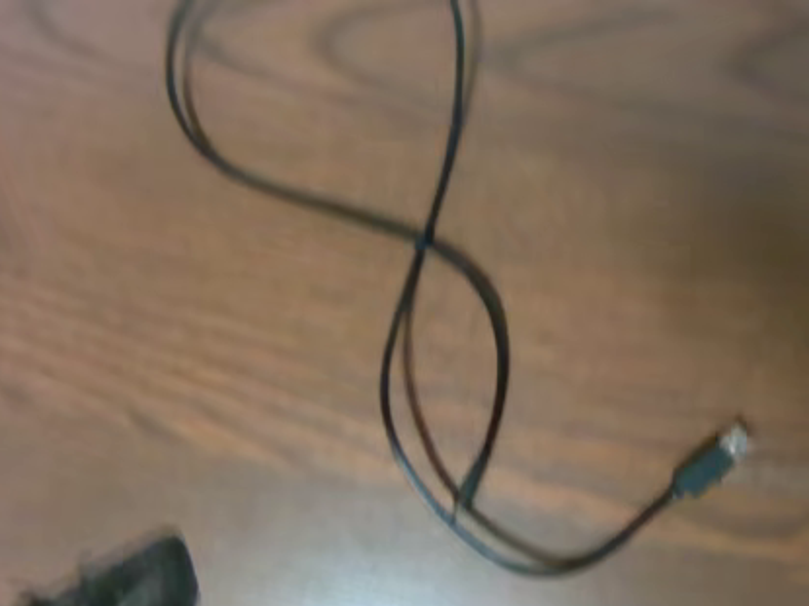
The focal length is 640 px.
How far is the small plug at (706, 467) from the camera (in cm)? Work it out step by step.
Actual size ≈ 4.6 cm
Opposite edges: (673, 494), (748, 434)
Size in pixels = sqrt((748 - 673)^2 + (494 - 434)^2) = 96 px
Depth = focal length * actual size / size in pixels = 640 * 4.6 / 96 = 30.7 cm
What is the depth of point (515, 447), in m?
0.316
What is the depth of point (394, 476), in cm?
32.2
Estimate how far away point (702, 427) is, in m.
0.307
